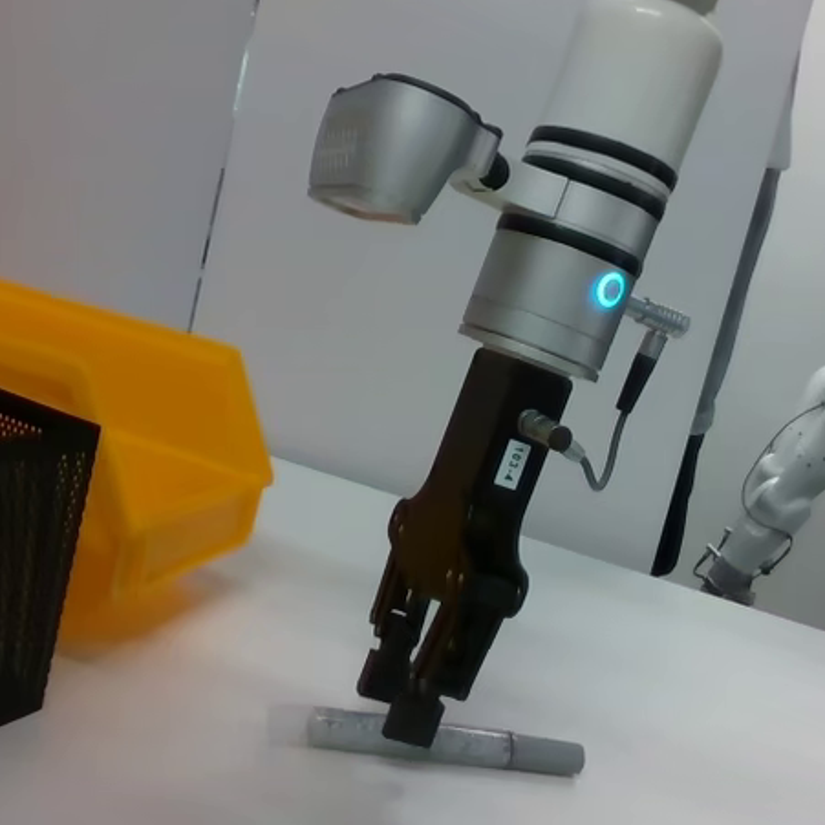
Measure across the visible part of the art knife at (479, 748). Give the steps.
True size ≈ 11.6 cm
Edge pixels: (306, 725), (583, 762)
Size in the image = sqrt((583 - 306)^2 + (762 - 725)^2) = 279 px
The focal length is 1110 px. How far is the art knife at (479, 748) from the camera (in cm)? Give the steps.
Distance from the camera = focal length * true size / size in the image = 1110 * 11.6 / 279 = 46.2 cm
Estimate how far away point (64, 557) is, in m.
0.40
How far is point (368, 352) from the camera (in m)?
0.87
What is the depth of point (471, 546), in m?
0.40
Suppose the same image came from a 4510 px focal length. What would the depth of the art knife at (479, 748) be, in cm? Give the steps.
Distance from the camera = focal length * true size / size in the image = 4510 * 11.6 / 279 = 187.5 cm
